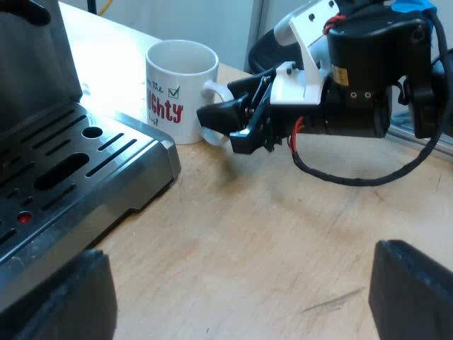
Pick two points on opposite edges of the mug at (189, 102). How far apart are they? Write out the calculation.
True size ≈ 12.0 cm
Endpoints: (189, 40), (190, 143)
Size in pixels = √((190 - 189)² + (143 - 40)²) = 103 px
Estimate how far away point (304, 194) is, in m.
0.471
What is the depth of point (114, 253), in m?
0.382
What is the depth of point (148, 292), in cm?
35.8
